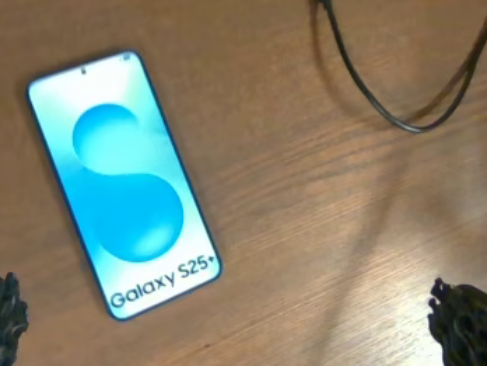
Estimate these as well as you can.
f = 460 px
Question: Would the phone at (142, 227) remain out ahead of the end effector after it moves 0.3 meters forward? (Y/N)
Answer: N

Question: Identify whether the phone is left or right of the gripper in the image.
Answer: left

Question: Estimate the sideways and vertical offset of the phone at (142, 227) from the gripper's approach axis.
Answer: 0.059 meters left; 0.100 meters down

